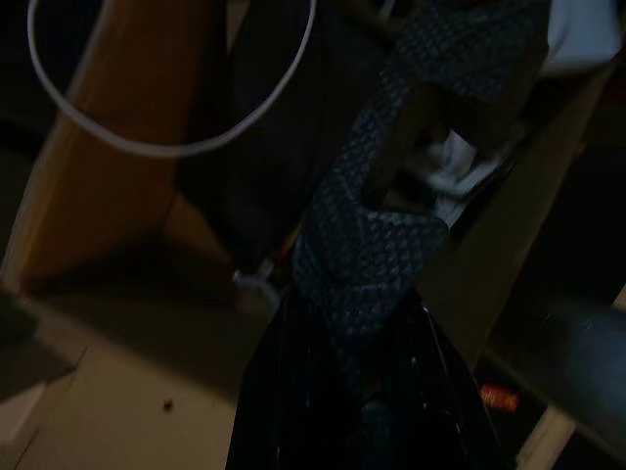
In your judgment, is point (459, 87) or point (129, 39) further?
point (129, 39)

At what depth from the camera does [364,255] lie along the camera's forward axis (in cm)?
7.6

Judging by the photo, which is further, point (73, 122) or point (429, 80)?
point (73, 122)

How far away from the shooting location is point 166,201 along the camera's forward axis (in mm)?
428

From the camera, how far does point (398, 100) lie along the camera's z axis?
0.271 ft

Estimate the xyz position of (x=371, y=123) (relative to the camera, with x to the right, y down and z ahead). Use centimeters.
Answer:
(1.1, -2.3, 8.4)

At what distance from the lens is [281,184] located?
0.348 meters

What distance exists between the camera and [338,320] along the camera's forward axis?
79 mm

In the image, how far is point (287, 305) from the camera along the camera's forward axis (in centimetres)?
8.4

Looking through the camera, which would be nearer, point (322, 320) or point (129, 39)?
point (322, 320)

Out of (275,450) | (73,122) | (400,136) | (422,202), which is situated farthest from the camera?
(422,202)

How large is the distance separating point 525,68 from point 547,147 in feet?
0.813

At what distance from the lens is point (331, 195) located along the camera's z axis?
81 millimetres

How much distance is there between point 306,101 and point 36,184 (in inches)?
7.75

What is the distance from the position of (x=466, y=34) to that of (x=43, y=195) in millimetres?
281

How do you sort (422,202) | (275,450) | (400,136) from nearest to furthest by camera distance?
(275,450)
(400,136)
(422,202)

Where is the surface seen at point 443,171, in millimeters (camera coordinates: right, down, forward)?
(108, -52, 343)

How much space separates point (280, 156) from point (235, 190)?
0.065 meters

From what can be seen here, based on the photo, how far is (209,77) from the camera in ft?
1.206

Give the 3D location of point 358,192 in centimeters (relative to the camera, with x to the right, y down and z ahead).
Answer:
(0.8, -0.8, 7.9)

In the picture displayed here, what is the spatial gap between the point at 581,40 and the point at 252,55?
237 millimetres

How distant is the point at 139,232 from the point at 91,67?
181 mm

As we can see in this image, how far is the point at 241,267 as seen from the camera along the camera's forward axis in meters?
0.403
